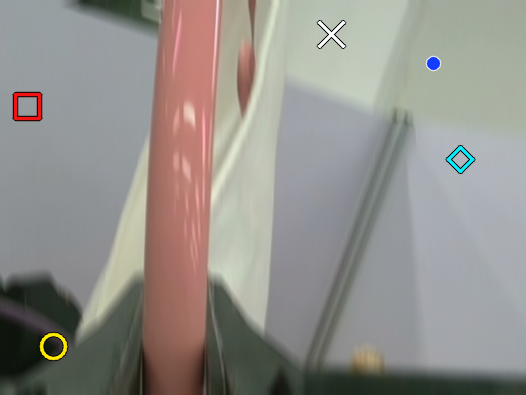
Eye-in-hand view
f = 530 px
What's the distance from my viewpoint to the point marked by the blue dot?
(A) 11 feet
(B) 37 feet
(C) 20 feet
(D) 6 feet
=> D
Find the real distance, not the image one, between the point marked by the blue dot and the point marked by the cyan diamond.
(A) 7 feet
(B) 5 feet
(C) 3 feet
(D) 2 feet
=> C
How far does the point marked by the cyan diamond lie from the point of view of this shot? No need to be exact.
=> 3 feet
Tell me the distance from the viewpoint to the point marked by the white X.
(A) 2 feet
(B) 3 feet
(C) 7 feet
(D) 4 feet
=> C
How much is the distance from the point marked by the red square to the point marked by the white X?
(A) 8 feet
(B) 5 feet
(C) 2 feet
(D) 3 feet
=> B
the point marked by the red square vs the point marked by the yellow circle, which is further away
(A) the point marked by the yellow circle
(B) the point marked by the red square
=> B
